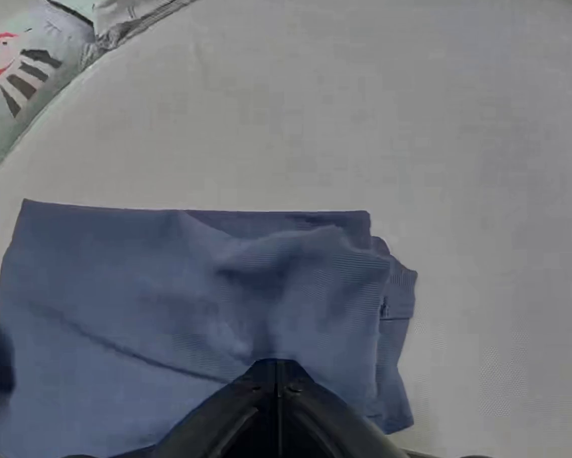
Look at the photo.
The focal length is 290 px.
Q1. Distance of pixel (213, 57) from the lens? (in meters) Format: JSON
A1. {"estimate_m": 0.303}

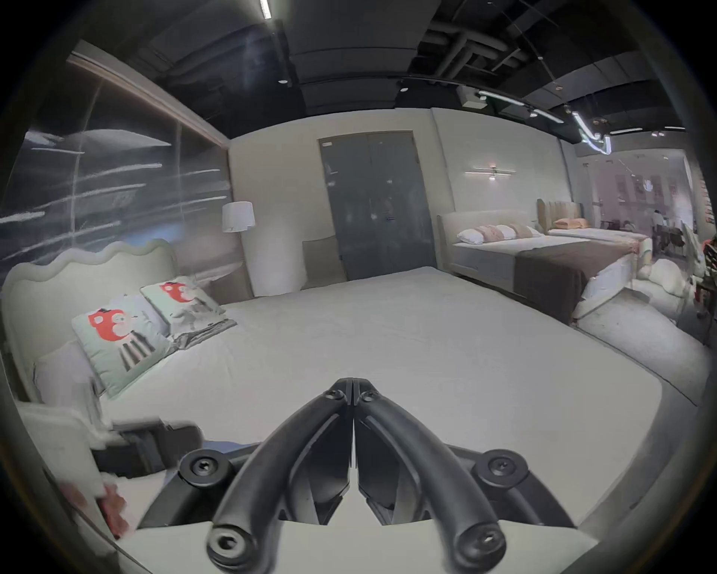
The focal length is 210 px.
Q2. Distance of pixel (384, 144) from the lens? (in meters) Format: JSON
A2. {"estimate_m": 2.627}

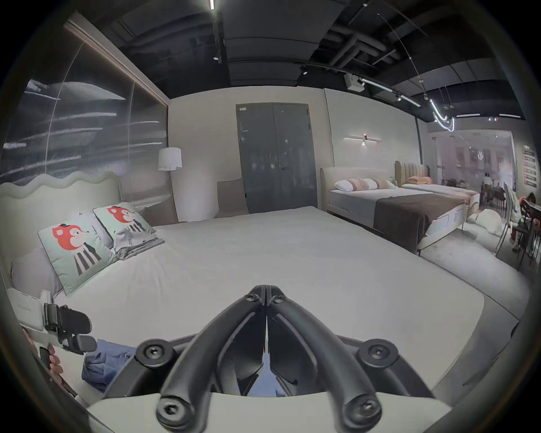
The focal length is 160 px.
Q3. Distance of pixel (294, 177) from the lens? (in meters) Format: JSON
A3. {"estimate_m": 3.011}

